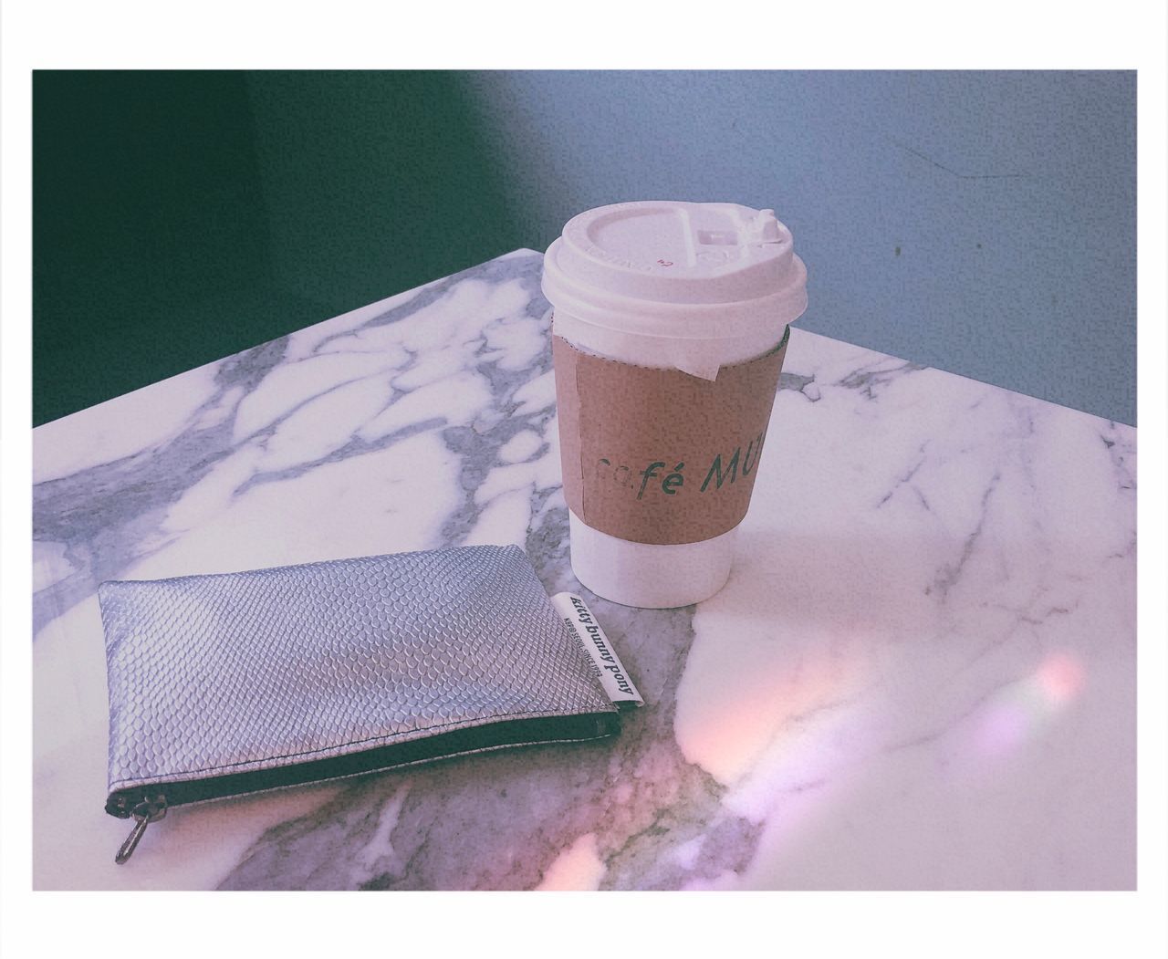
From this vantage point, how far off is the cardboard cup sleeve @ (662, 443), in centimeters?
43.4 centimeters

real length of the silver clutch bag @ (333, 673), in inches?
6.1 inches

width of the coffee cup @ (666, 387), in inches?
2.9 inches

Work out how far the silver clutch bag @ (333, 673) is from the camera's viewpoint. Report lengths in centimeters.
40.8 centimeters

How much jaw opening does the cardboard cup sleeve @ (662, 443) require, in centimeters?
7.2 centimeters

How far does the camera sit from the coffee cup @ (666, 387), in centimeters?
42.2 centimeters

